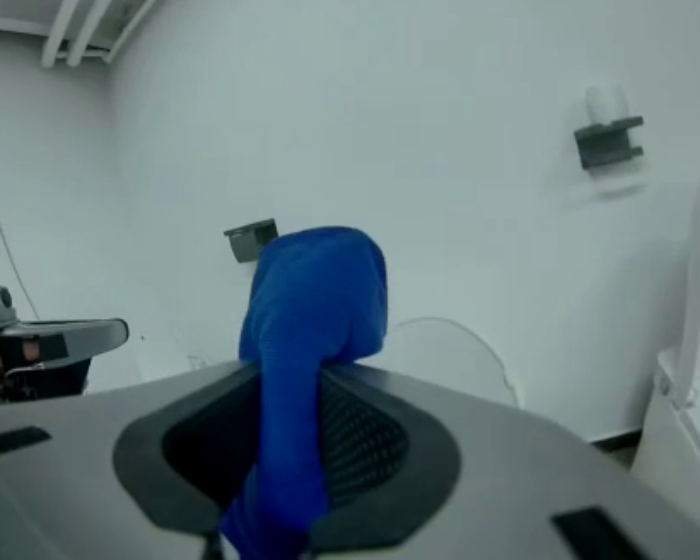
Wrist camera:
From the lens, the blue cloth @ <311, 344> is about 10.1 centimetres away.
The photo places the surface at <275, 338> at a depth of 9.8 centimetres.
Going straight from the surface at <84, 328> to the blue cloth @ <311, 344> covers 19.7 centimetres.
